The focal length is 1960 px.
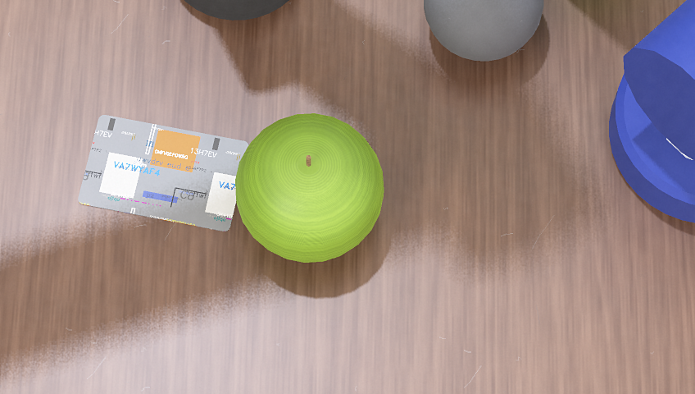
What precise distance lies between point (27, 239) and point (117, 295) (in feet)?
0.196

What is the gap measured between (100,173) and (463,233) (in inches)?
8.02

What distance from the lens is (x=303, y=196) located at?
1.009m

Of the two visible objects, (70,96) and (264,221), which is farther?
(70,96)

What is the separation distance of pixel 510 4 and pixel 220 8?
0.165 metres

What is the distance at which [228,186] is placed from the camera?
1085mm

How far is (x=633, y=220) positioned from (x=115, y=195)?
0.286 metres

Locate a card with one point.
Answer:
(162, 172)

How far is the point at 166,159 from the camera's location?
109.0 centimetres

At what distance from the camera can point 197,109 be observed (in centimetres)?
110.1

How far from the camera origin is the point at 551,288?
3.501 feet

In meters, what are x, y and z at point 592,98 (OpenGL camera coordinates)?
(0.138, 0.056, -1.104)

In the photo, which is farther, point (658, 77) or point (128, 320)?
point (128, 320)

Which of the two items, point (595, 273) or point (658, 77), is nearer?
point (658, 77)

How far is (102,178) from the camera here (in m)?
1.086

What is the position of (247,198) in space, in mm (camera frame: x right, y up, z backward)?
(-53, -1, -1025)

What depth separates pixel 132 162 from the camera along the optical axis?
1.089 meters

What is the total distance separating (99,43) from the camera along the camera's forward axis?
1.114 metres
